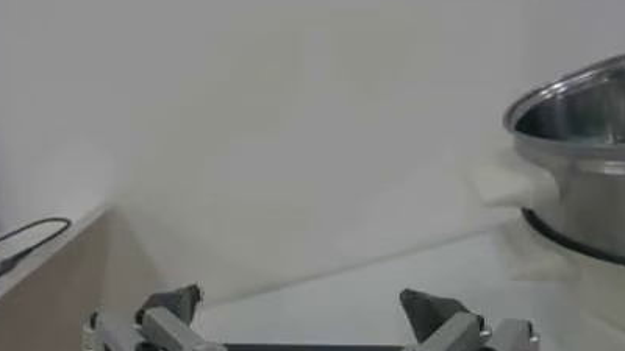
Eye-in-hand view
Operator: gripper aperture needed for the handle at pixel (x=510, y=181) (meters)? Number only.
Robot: 0.045
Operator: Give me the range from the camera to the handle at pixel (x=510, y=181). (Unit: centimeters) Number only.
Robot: 34.5
